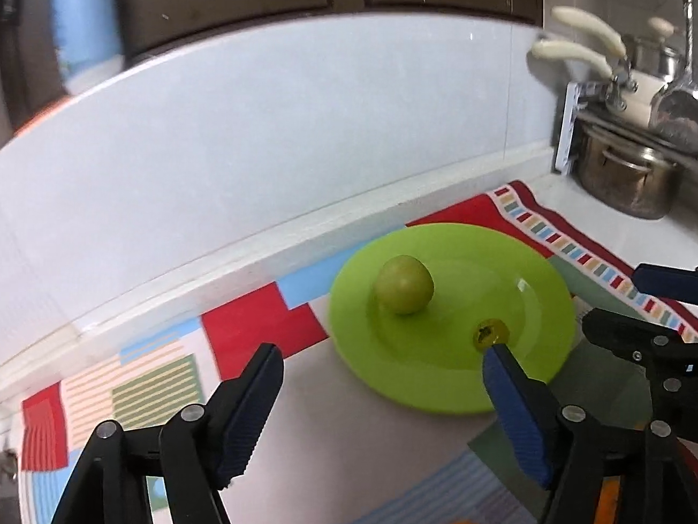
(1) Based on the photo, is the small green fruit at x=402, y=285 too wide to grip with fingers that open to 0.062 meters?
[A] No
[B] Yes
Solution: A
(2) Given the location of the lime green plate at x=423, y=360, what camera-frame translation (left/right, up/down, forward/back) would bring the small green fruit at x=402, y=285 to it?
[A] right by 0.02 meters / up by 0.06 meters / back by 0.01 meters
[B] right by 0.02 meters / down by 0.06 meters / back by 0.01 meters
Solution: B
